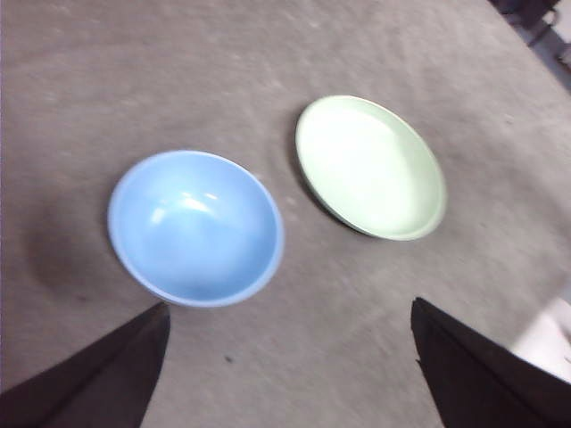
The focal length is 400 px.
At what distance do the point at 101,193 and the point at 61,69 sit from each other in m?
0.142

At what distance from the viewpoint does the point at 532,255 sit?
1.848 feet

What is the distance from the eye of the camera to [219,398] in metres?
0.324

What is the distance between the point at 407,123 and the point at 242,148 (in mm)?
272

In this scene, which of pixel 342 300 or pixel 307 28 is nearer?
pixel 342 300

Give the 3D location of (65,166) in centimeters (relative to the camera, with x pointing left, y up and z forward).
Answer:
(20.0, 4.3, 36.0)

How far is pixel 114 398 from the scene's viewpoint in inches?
3.62

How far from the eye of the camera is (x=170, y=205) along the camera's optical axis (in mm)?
366

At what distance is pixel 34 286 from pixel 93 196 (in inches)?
3.49

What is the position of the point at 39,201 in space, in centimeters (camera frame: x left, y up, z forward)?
(20.9, 1.1, 33.8)

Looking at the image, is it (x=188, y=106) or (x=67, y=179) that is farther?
(x=188, y=106)

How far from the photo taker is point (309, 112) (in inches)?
18.88

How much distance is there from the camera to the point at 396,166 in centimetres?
53.2

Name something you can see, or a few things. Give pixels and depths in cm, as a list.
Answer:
- green plate (370, 167): 51.3 cm
- blue bowl (194, 226): 37.2 cm

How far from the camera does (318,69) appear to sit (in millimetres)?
566

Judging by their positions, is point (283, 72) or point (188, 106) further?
point (283, 72)

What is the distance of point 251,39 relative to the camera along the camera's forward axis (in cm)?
53.7

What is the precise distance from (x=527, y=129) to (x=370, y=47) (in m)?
0.326
